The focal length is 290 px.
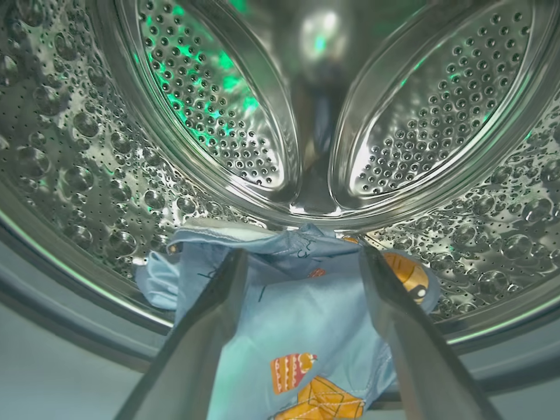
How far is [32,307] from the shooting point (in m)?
0.140

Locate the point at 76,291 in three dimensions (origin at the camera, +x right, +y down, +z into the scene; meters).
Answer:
(-0.108, 0.043, 0.155)

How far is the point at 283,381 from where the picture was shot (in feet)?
0.385

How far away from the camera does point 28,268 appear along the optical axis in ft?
0.467

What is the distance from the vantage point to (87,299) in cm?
15.8

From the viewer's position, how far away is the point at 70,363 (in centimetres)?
14.1

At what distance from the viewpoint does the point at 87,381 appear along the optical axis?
0.460ft

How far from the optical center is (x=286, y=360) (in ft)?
0.382

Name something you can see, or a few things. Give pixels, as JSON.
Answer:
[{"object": "drum", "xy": [479, 105]}]

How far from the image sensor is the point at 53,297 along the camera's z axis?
0.148 m
